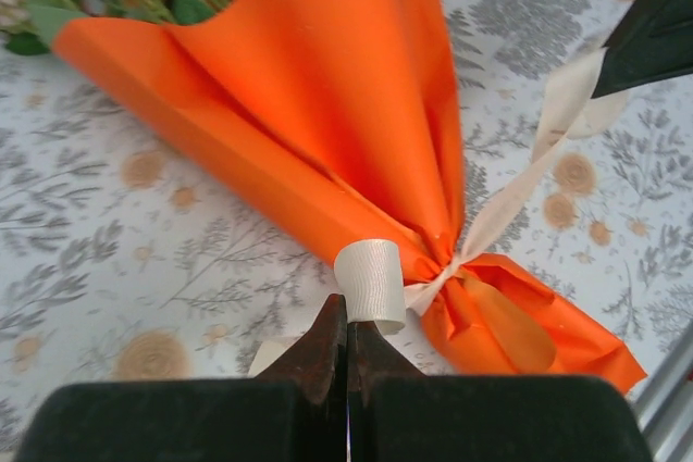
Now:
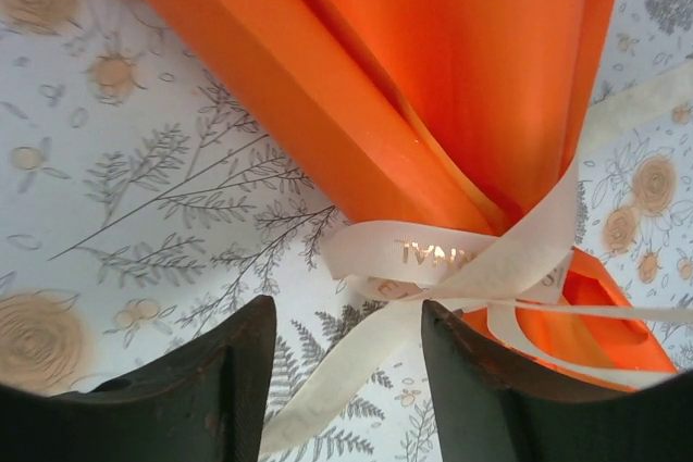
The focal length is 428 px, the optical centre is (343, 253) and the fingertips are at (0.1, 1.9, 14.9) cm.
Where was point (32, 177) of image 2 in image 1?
[145, 263]
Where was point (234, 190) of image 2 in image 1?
[261, 245]
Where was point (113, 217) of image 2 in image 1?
[192, 276]
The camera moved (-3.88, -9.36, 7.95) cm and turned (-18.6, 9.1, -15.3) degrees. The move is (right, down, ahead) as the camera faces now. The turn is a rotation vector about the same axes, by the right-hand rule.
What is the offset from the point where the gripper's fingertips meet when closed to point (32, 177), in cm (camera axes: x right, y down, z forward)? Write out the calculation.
Match in image 1: (145, 263)
Lens distortion: small
Without the rotation = (145, 263) rotated by (18.6, -9.1, 15.3) degrees = (63, 41)
Parallax in y = 41 − 177 = -136 px
Pixels from centre = 41 − 253 = -212 px
Depth = (focal length × move down − pixels from centre × move ahead) / parallax = (428 × (-9.36) − (-212) × 7.95) / (-136) = (-4006.08 − (-1685.4)) / (-136) = -2320.68 / (-136) = 17.1 cm
Right of the camera ≈ -12.7 cm
Down from the camera ≈ -3.1 cm
Offset = (right, down, depth) − fingertips = (-12.7, -3.1, 17.1) − (0.1, 1.9, 14.9) = (-12.8, -5.0, 2.2) cm
Between the fingers? no
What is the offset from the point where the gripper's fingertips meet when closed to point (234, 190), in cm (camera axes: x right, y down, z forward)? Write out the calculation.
Match in image 1: (261, 245)
Lens distortion: small
Without the rotation = (261, 245) rotated by (18.6, -9.1, 15.3) degrees = (205, 63)
Parallax in y = 63 − 190 = -127 px
Pixels from centre = 63 − 253 = -190 px
Depth = (focal length × move down − pixels from centre × move ahead) / parallax = (428 × (-9.36) − (-190) × 7.95) / (-127) = (-4006.08 − (-1510.5)) / (-127) = -2495.58 / (-127) = 19.7 cm
Right of the camera = (x − centre x) × depth / focal length = (234 − 343) × 19.7 / 428 = -5.0 cm
Down from the camera = (y − centre y) × depth / focal length = (190 − 253) × 19.7 / 428 = -2.9 cm
Offset = (right, down, depth) − fingertips = (-5.0, -2.9, 19.7) − (0.1, 1.9, 14.9) = (-5.1, -4.8, 4.8) cm
Between the fingers? no
